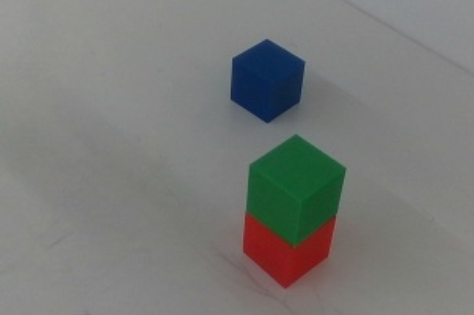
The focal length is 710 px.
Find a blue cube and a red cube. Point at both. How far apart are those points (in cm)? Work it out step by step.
Blue cube: at (266, 79), depth ≈ 65.1 cm
Red cube: at (288, 249), depth ≈ 53.2 cm
Difference in the image plane ≈ 14.6 cm
Depth difference = 65.1 − 53.2 = 11.9 cm
Straight-line distance = √(difference in the image plane² + depth difference²) = √(14.6² + 11.9²) = 18.8 cm
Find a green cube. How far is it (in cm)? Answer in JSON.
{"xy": [297, 187], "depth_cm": 49.7}
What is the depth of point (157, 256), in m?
0.57
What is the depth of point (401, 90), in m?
0.74
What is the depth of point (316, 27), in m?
0.81
